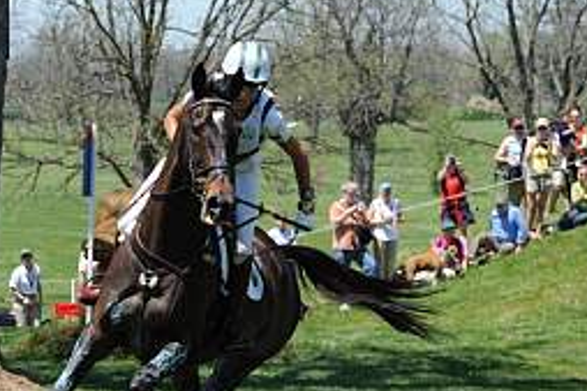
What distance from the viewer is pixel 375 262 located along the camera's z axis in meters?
30.8

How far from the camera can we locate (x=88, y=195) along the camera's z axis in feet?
73.7

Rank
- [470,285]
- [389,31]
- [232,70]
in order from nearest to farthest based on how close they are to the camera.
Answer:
[232,70] < [470,285] < [389,31]

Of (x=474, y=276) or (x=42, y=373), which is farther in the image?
(x=474, y=276)

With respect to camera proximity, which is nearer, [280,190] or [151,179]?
[151,179]

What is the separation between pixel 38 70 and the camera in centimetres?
5062

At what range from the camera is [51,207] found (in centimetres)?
7524

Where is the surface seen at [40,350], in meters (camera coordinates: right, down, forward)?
(-3.08, 1.88, 22.25)

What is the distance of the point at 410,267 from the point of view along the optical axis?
32.1 meters

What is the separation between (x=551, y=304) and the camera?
28.2 meters

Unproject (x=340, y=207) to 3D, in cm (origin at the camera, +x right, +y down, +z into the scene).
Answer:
(76, 19, 2936)

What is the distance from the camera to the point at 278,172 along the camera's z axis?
4570 centimetres

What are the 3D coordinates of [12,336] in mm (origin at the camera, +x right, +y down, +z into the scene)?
(-3698, 1858, 24129)

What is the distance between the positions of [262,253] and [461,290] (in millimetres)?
19025

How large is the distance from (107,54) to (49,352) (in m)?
19.9

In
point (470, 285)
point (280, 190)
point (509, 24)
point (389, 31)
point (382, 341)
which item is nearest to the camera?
point (382, 341)

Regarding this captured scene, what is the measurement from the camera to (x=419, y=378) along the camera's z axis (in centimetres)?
2103

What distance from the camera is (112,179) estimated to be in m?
72.7

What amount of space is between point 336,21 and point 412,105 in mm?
9810

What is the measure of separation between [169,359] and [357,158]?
5794cm

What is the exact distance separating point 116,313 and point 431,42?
63.9 meters

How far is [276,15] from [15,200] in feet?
104

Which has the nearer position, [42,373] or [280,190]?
[42,373]
